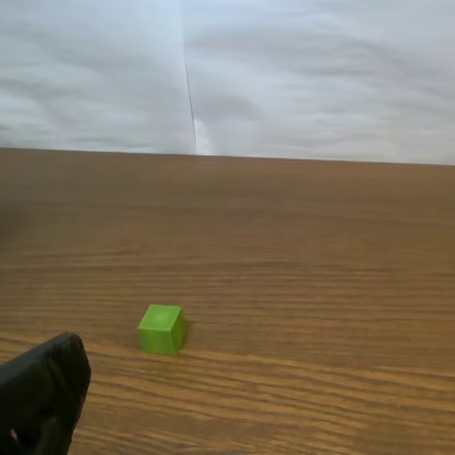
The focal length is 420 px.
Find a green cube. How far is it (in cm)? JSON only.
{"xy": [161, 327], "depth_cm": 30.4}
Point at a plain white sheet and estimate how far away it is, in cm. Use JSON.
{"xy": [29, 73], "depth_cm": 62.8}
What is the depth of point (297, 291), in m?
0.382
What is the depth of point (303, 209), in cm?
51.2
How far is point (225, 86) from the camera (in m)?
0.601
